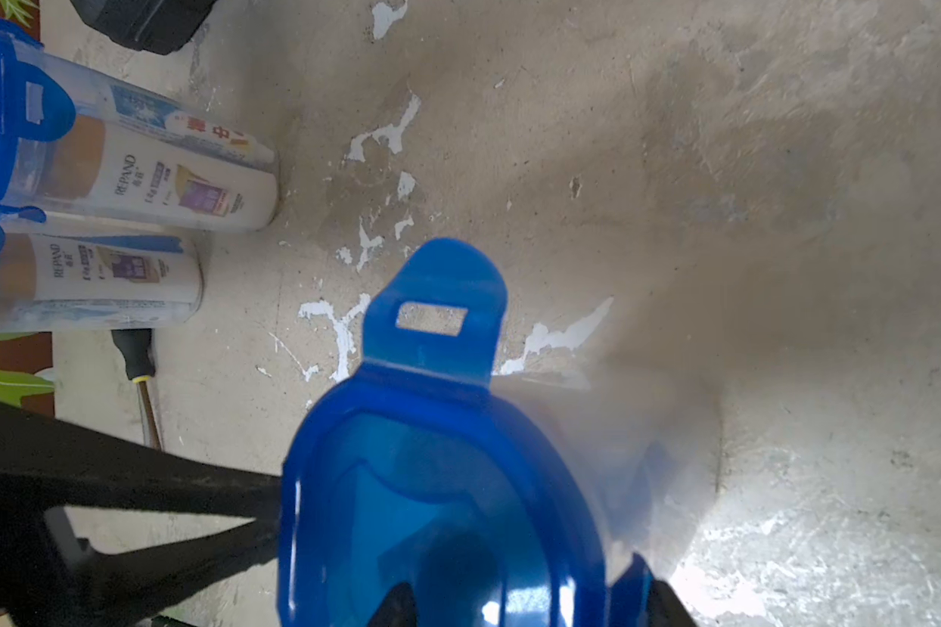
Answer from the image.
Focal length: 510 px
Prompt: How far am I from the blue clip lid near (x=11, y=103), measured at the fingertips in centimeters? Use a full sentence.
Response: The blue clip lid near (x=11, y=103) lies roughly 31.1 cm from the fingertips.

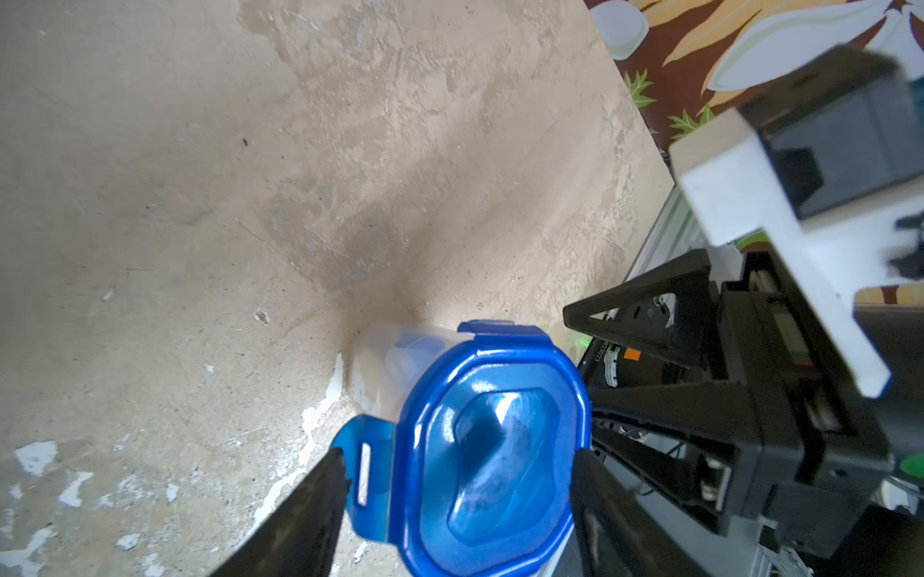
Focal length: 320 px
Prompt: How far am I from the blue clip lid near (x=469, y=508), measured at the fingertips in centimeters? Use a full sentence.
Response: The blue clip lid lies roughly 2.2 cm from the fingertips.

